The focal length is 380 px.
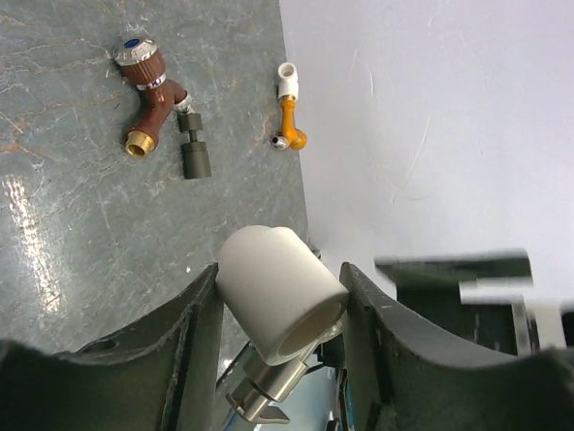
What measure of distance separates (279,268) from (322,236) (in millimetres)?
784

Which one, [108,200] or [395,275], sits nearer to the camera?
[395,275]

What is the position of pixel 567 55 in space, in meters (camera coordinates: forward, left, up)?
(0.675, -0.503, 0.286)

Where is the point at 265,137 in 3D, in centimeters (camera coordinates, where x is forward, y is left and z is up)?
(65.6, 3.7, 13.4)

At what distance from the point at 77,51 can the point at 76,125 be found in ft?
0.198

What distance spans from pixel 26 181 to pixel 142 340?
0.776 ft

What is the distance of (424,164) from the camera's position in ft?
2.613

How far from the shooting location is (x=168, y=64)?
1.350 feet

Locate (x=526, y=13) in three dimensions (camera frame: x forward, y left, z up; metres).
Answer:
(0.679, -0.430, 0.364)

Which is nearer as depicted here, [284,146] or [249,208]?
[249,208]

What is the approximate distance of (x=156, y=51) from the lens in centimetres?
33.5

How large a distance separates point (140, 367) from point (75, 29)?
1.087 feet

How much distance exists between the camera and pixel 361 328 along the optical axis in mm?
105

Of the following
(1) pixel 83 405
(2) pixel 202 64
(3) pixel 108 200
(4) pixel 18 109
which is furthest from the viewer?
(2) pixel 202 64

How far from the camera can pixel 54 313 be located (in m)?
0.268

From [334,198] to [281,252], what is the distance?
750 millimetres

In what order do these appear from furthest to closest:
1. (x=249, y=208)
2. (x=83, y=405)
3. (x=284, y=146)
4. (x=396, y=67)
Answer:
(x=396, y=67), (x=284, y=146), (x=249, y=208), (x=83, y=405)

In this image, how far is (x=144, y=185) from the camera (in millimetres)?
365

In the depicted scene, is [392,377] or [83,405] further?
[392,377]

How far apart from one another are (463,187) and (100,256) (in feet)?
2.332

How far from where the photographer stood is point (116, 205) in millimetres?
330

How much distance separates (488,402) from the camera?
4.8cm

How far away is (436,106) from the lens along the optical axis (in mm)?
762
